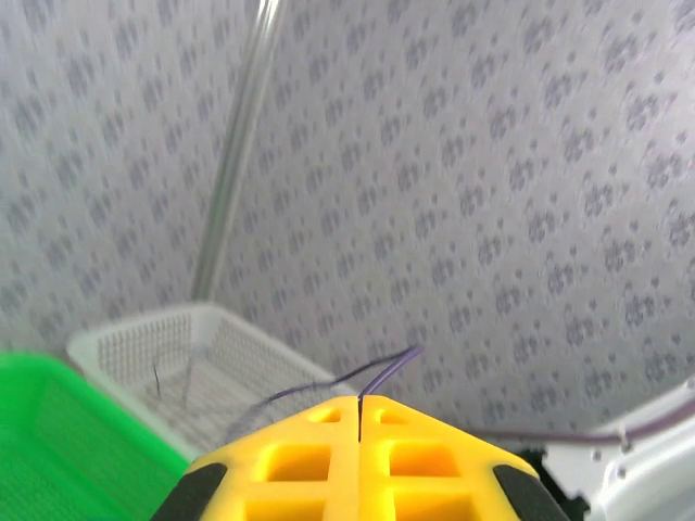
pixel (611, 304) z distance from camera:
63.8 centimetres
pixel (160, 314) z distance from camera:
67.3 centimetres
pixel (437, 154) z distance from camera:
71.4 centimetres
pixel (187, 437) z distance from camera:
58.8 centimetres
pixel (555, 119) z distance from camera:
63.4 centimetres
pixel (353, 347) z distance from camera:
83.1 centimetres
